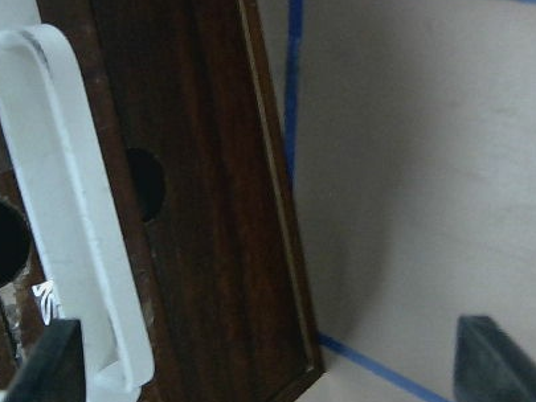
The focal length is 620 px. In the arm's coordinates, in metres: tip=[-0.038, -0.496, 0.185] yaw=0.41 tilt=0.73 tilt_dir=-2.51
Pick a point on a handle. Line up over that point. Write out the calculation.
Handle: at (29, 58)
Where the gripper would land: (516, 151)
Offset right in the image ≈ -0.136 m
Offset up in the image ≈ 0.053 m
Image right, in the arm's axes = (cos(yaw), sin(yaw)) = (cos(0.41), sin(0.41)) = (0.917, 0.399)
Image up, in the arm's axes = (-sin(yaw), cos(yaw)) = (-0.399, 0.917)
Move = offset right * image right + offset up * image up = -0.136 * (0.917, 0.399) + 0.053 * (-0.399, 0.917) = (-0.146, -0.006) m
Target = tip + move = (-0.038, -0.496) + (-0.146, -0.006) = (-0.184, -0.502) m
Distance to move = sqrt((-0.146)^2 + (-0.006)^2) = 0.146 m
Lined up before moving (within 0.02 m)? 0.146 >= 0.02, so no
